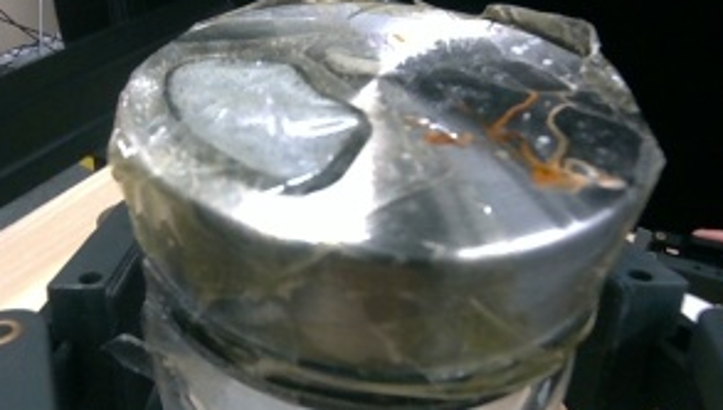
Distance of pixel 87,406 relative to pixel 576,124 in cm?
It's about 7.6 cm.
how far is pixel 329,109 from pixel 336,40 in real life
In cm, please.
About 1.9 cm, straight-line.
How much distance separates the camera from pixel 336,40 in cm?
That's 7.6 cm.
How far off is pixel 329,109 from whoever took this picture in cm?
Maybe 6.3 cm.
